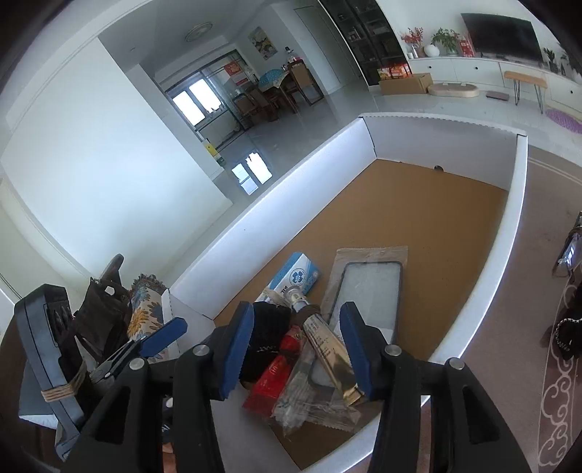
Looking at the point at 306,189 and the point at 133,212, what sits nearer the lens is the point at 306,189.
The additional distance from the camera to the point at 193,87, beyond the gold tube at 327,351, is 3.567 m.
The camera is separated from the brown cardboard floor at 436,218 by 0.246 m.
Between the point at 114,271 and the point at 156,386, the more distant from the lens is the point at 114,271.
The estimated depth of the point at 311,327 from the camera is 0.203 m.
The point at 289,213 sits 0.354 m from the camera.
